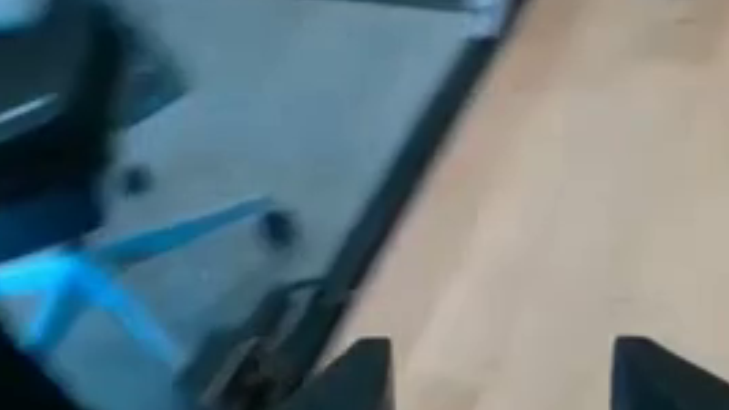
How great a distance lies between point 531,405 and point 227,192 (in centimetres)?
144.8

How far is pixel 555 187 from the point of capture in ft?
1.747

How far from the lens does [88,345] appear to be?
1.647m

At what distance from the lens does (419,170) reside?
1.885ft

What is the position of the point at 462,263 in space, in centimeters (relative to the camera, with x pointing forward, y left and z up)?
(51.5, -5.9, -3.5)

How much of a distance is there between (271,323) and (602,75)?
0.278 m

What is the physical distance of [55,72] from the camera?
113.2 centimetres

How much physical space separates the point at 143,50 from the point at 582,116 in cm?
88.2

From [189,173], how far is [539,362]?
5.041 feet

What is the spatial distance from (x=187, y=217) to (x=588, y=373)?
57.53 inches

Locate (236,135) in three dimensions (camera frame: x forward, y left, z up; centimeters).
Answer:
(196.1, 27.3, 15.0)

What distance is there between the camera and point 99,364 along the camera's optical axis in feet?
5.274

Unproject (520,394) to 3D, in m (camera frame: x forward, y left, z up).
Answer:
(0.446, -0.081, -0.097)

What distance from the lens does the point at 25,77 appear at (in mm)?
1143

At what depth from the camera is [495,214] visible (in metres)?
0.532

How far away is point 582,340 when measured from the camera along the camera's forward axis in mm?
457

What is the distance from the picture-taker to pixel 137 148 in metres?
2.031

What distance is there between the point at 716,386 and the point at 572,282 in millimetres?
407
